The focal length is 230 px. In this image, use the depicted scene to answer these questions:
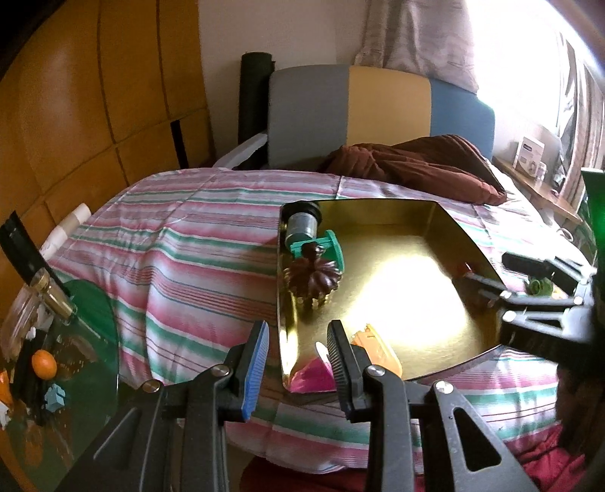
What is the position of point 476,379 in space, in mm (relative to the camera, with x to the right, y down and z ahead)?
(203, 130, 182)

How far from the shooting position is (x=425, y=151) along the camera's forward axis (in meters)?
0.611

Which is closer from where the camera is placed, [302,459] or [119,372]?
[302,459]

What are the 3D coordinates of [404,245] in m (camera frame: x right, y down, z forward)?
(0.173, -0.030, 0.347)

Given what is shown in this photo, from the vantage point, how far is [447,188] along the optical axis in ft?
1.510

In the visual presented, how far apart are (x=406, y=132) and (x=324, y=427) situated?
1077 millimetres

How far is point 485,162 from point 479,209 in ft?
0.578

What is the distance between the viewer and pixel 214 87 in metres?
1.077

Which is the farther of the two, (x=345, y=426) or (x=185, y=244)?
(x=185, y=244)

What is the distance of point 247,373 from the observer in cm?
7.6

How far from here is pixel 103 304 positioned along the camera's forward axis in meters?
0.280

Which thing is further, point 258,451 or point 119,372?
point 119,372

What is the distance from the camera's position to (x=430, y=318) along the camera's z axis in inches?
9.84

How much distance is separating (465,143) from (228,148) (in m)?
1.361

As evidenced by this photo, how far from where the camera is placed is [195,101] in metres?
1.041

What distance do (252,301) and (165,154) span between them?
1.087 metres

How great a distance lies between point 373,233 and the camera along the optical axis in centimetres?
37.0
